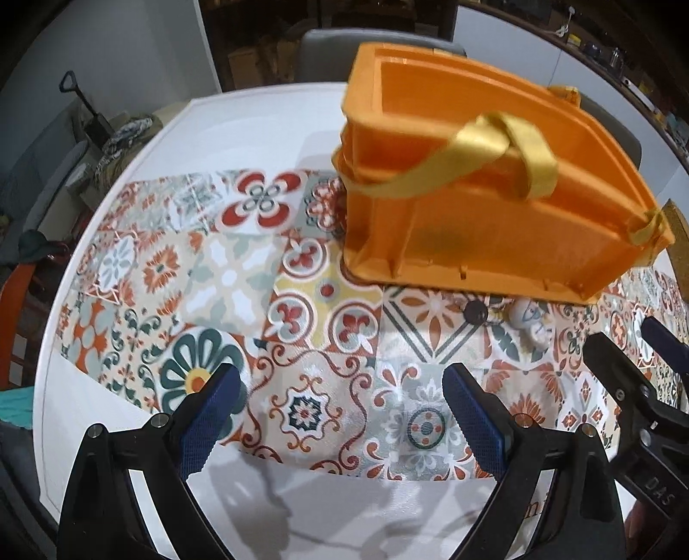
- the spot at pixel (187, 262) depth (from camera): 238 mm
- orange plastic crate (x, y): (486, 224)
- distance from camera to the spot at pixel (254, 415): 180 mm
